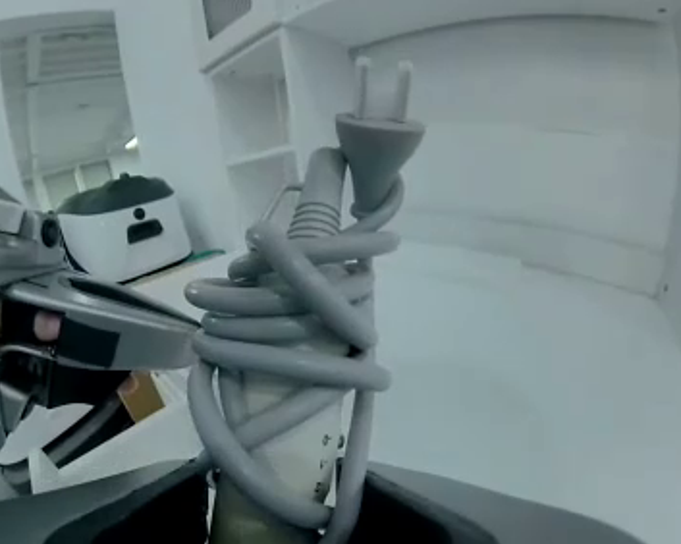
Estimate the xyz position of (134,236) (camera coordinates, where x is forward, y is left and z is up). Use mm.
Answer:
(1004, 823, 175)

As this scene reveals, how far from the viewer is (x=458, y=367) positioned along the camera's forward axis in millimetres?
291

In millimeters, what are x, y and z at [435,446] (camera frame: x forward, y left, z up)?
(198, -77, -129)

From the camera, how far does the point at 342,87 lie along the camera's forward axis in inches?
25.82

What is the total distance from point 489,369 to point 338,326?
0.897ft

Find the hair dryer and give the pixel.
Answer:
[265,481]

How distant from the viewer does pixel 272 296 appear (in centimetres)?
7.7

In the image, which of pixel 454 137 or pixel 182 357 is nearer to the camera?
pixel 182 357

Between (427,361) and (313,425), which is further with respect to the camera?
(427,361)

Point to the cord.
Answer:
(294, 319)

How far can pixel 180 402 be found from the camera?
0.980 ft

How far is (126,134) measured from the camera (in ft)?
11.204

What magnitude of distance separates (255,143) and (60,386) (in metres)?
0.804

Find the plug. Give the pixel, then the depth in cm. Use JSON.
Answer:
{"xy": [377, 143], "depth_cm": 9.0}

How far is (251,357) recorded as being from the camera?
70 mm

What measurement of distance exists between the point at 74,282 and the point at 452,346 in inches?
14.07

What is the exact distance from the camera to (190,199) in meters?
1.383

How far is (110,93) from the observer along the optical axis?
8.665 ft

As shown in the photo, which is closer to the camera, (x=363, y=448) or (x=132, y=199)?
(x=363, y=448)

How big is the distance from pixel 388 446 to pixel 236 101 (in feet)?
2.773
